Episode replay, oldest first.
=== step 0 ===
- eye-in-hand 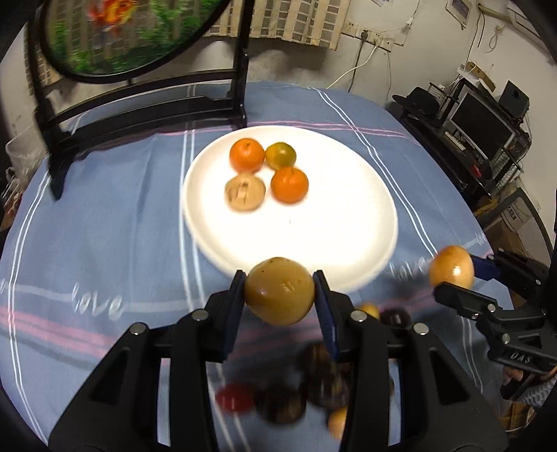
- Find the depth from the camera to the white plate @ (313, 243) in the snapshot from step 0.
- 23.2cm.
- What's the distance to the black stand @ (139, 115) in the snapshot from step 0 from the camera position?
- 25.5cm, roughly.
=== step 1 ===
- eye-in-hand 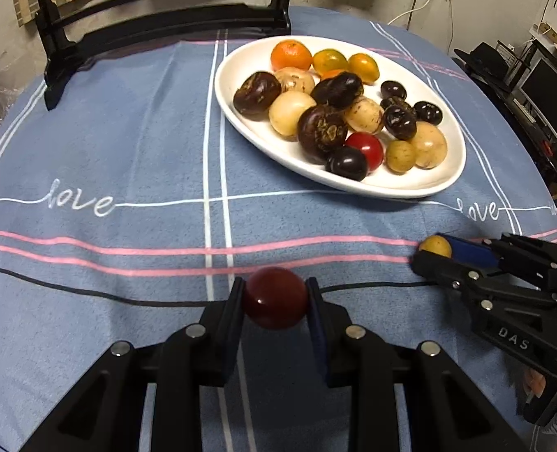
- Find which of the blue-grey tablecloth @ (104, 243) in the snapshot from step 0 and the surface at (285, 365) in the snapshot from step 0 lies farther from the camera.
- The blue-grey tablecloth @ (104, 243) in the snapshot from step 0 is deeper.
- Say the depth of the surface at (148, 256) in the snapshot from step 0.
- Its depth is about 19.0cm.
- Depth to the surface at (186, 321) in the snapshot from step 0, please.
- About 7.3cm from the camera.
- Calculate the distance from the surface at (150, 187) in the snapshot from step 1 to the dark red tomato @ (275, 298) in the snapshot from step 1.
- That's roughly 13.0cm.
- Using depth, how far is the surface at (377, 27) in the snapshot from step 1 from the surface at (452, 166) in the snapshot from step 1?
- Just about 39.8cm.
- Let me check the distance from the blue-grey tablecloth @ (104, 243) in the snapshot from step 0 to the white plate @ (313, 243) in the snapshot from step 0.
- About 24.2cm apart.
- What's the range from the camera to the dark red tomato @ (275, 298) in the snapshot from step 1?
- It's about 10.2cm away.
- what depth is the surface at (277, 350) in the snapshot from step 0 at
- The camera is 16.6cm from the surface at (277, 350) in the snapshot from step 0.
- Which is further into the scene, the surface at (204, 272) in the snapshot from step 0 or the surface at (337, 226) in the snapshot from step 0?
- The surface at (337, 226) in the snapshot from step 0 is further.
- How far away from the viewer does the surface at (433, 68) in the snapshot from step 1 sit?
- It's about 31.7cm away.
